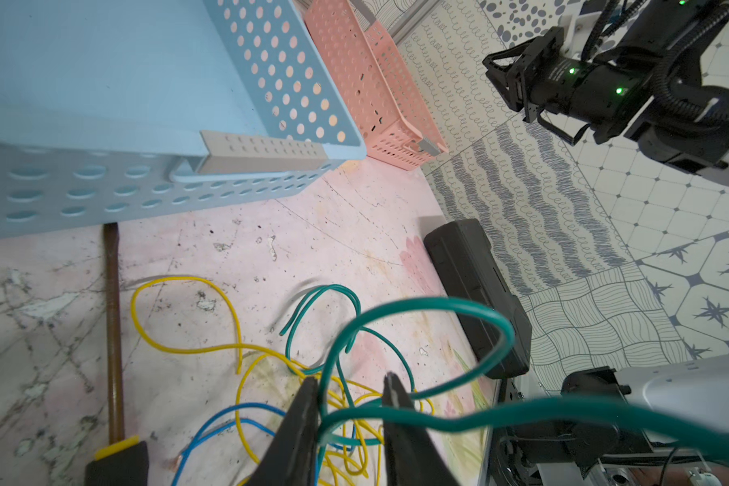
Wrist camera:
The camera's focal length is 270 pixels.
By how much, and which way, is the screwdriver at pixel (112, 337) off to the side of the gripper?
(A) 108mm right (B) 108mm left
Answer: (B)
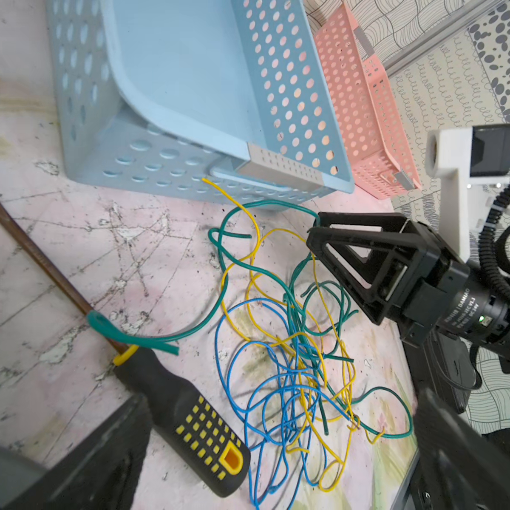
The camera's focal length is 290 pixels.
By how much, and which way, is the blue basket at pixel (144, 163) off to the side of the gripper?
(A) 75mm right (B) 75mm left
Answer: (B)
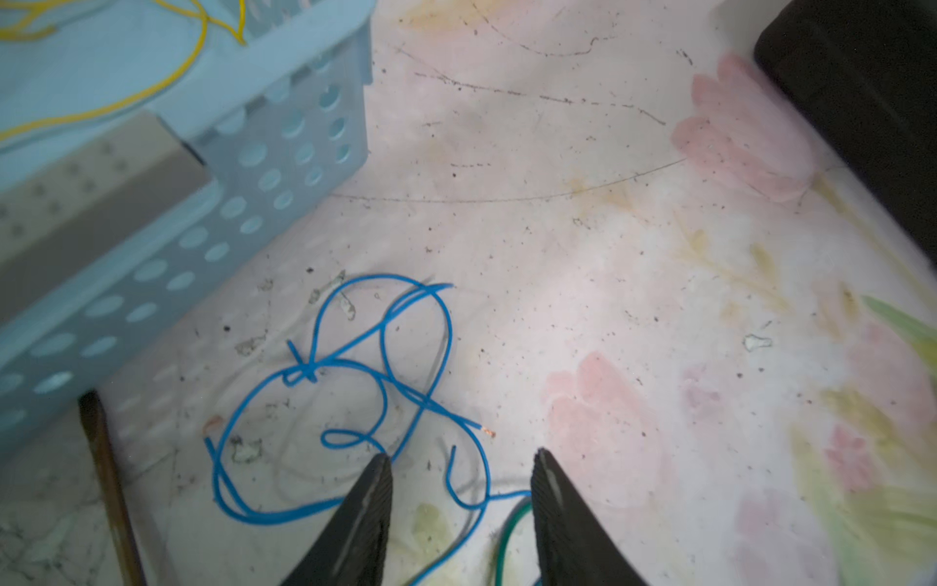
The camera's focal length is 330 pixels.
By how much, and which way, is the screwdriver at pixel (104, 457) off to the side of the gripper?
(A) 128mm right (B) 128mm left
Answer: (B)
